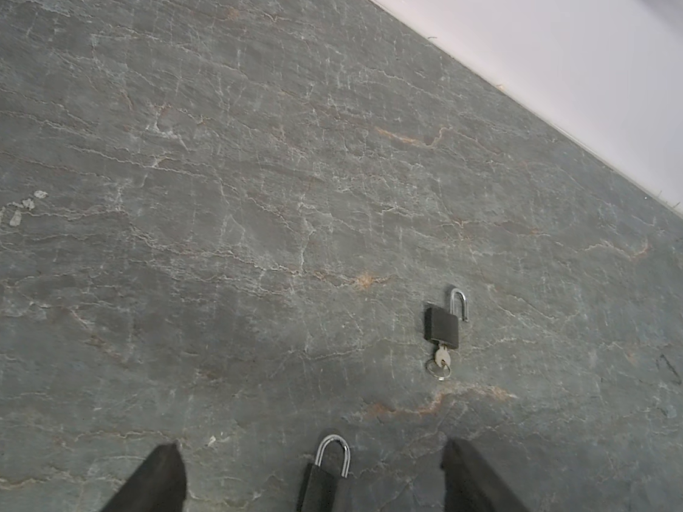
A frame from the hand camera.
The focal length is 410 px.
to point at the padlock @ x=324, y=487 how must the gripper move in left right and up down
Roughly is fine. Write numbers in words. One centimetre right, eighteen centimetres down
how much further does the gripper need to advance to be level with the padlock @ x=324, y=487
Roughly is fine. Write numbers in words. Eleven centimetres
